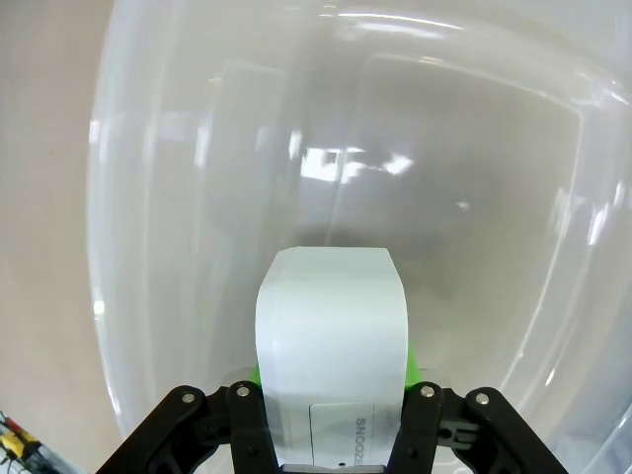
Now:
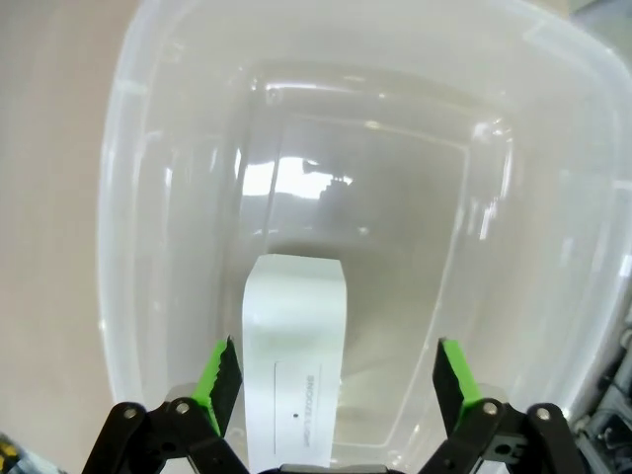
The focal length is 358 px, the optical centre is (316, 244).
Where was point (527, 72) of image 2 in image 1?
out of view
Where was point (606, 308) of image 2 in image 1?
out of view
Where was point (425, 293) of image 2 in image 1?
[528, 302]
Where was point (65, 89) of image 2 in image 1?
[70, 39]
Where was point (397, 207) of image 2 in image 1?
[506, 189]
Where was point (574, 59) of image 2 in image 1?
out of view
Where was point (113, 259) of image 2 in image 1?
[126, 246]
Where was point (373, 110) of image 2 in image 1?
[478, 56]
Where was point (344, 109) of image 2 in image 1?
[439, 52]
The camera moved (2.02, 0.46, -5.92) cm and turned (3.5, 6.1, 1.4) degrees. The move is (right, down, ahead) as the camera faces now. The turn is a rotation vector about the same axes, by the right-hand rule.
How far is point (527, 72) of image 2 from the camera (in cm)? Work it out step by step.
In image 1: out of view, so can't triangulate
Depth by eye: about 18.6 cm
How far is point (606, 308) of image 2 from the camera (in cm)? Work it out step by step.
In image 1: out of view, so can't triangulate
Depth by eye: about 22.3 cm
